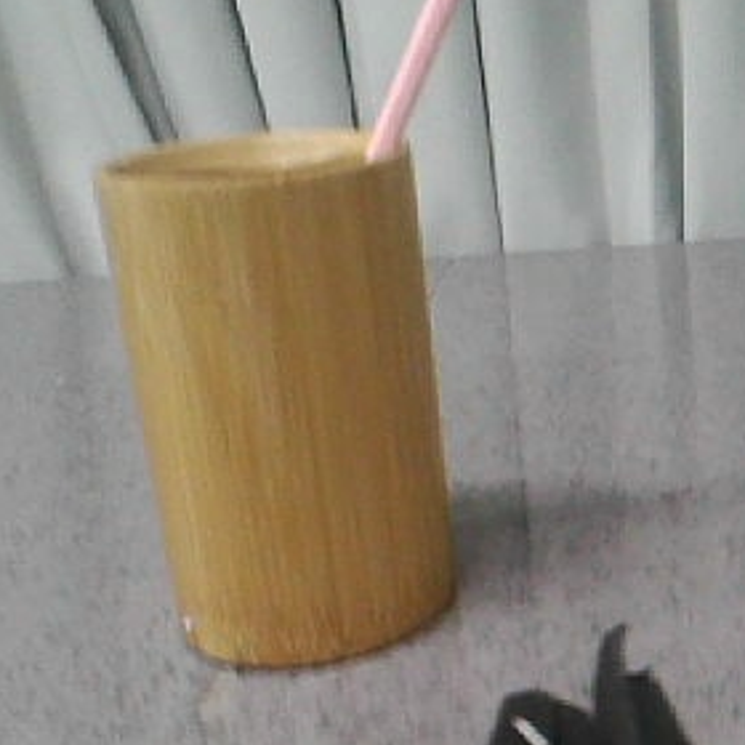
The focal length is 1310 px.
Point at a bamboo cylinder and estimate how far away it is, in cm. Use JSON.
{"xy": [270, 286], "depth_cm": 31.8}
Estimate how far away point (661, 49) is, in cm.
75.0
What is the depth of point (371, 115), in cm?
75.7
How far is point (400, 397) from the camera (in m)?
0.34
